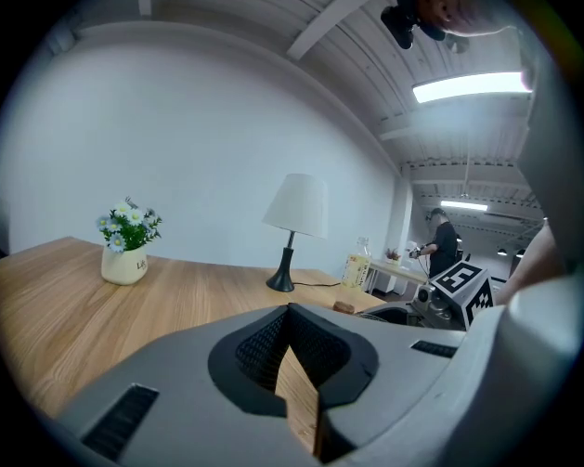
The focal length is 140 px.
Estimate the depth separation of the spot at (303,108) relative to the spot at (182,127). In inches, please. 13.7
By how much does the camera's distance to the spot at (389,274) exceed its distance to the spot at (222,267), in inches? 31.6
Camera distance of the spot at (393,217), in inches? 81.3
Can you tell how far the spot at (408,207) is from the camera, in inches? 78.4
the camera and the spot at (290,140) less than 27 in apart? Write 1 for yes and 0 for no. 0
